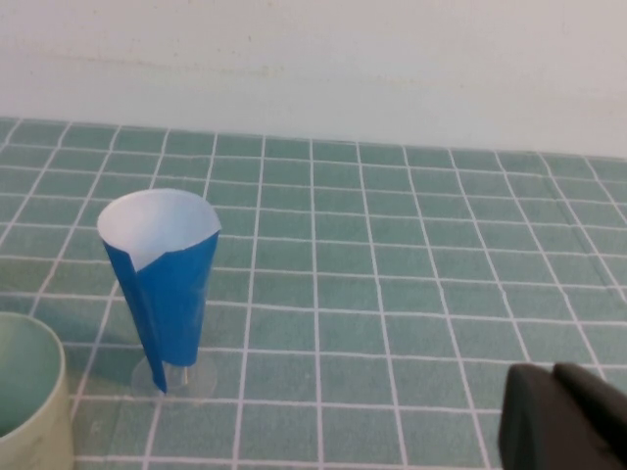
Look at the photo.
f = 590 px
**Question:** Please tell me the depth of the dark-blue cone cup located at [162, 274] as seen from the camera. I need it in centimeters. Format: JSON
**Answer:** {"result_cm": 27.4}

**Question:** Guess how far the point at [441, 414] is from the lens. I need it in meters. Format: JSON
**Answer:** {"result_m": 0.365}

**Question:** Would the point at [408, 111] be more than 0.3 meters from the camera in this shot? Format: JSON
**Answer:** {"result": true}

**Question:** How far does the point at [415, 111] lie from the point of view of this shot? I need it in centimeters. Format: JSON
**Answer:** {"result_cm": 59.3}

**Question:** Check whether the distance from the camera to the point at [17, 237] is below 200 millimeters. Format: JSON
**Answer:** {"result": false}

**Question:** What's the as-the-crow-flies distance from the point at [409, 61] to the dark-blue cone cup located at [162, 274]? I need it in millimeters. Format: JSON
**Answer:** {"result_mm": 375}

